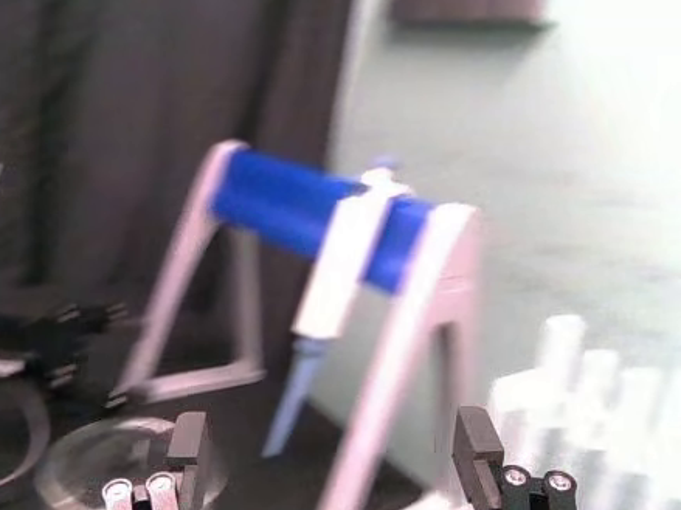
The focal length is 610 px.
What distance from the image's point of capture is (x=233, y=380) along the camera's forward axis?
0.71 metres

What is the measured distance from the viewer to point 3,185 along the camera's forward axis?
32.11 inches

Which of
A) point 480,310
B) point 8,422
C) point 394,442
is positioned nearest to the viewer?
point 8,422

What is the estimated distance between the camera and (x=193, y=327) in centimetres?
84.8

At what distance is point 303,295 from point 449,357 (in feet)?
2.38

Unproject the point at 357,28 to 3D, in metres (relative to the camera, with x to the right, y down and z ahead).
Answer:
(0.029, -0.389, 1.040)

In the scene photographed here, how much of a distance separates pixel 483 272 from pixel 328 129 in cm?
38.4

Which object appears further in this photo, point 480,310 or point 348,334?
point 348,334

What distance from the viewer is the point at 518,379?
1.253 feet

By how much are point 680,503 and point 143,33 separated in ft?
2.75

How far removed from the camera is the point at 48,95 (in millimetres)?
816

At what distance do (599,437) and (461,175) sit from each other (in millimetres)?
602

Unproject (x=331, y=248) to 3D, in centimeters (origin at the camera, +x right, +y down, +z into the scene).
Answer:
(-0.7, -0.5, 44.3)

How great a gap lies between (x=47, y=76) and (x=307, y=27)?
424 mm

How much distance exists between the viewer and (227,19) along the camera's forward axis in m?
0.92

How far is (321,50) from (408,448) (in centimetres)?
68.2

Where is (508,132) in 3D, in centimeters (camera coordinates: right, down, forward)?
(22.7, -16.8, 84.8)

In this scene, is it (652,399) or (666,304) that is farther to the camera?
(666,304)

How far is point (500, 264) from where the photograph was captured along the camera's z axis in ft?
2.87

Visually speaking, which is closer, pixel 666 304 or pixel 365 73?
pixel 666 304

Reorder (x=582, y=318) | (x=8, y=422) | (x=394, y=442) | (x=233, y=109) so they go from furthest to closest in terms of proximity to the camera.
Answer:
(x=394, y=442)
(x=233, y=109)
(x=582, y=318)
(x=8, y=422)

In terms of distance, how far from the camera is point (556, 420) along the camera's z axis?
1.196ft

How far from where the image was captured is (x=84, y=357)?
0.46 m
